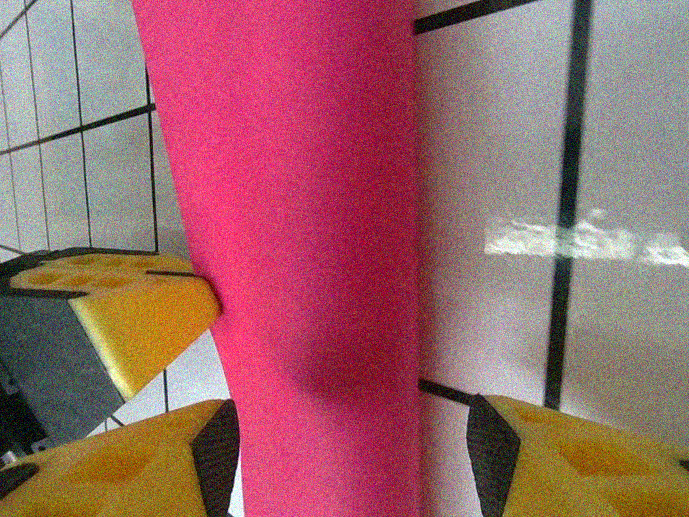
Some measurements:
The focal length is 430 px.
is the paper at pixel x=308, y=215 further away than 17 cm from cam No
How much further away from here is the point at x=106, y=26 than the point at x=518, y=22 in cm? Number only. 14.3
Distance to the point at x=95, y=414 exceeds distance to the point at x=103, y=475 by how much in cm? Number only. 6.1
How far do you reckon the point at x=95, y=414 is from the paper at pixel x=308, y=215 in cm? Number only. 9.2
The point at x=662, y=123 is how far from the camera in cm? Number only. 8.2
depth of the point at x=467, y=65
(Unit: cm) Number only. 10.6
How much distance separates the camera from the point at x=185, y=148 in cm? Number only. 12.4
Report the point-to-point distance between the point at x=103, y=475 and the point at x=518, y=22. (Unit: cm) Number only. 12.4
